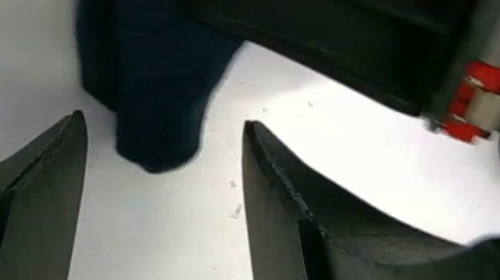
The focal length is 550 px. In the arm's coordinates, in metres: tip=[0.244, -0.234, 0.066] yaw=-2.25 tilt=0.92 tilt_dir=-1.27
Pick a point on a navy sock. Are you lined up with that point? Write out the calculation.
Navy sock: pixel (152, 63)
Spot straight below the gripper: (75, 94)
Offset right in the picture ≈ 0.011 m
Offset up in the picture ≈ 0.014 m
Picture right, in the arm's axes = (cos(yaw), sin(yaw)) = (cos(-2.25), sin(-2.25)) = (-0.628, -0.778)
Picture up, in the arm's axes = (-sin(yaw), cos(yaw)) = (0.778, -0.628)
Move = offset right × picture right + offset up × picture up = 0.011 × (-0.628, -0.778) + 0.014 × (0.778, -0.628) = (0.004, -0.017) m
Target = tip + move = (0.244, -0.234) + (0.004, -0.017) = (0.248, -0.251) m
Distance to move = √(0.004² + (-0.017)²) = 0.017 m
Lined up (within 0.02 m)? 0.017 < 0.02, so yes
